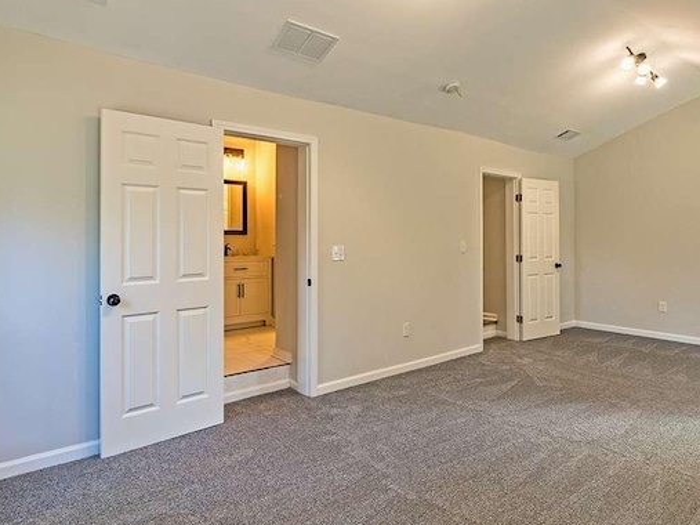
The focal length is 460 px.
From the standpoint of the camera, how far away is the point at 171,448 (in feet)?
9.24

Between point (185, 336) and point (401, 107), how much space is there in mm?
2676

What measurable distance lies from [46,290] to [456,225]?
12.2ft

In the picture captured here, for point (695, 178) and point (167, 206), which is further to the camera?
point (695, 178)

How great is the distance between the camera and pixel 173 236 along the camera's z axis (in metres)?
2.93

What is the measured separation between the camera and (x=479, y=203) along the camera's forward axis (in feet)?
16.8

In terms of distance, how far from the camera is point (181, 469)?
256 cm

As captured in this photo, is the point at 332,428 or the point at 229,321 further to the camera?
the point at 229,321

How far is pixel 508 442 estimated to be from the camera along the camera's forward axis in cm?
289

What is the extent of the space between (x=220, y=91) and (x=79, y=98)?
0.90m

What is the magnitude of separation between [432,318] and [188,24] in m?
3.34

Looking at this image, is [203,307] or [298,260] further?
[298,260]

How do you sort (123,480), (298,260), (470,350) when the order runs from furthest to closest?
(470,350) > (298,260) > (123,480)

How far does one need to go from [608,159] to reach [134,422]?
6344 millimetres

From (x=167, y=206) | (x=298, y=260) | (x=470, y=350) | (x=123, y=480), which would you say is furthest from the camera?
(x=470, y=350)

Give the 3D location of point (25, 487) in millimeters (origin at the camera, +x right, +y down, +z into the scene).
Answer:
(-1702, 1177, 2383)

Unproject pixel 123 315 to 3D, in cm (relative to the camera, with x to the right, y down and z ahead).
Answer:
(-137, 32, 276)

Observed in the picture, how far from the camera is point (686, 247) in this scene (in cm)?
553

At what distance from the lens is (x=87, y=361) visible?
2.73m

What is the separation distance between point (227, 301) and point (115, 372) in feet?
9.91

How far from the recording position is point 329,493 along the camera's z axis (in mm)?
2300

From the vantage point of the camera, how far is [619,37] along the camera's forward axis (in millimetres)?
3871

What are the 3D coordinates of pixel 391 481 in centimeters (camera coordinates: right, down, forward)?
(22, 116, 242)
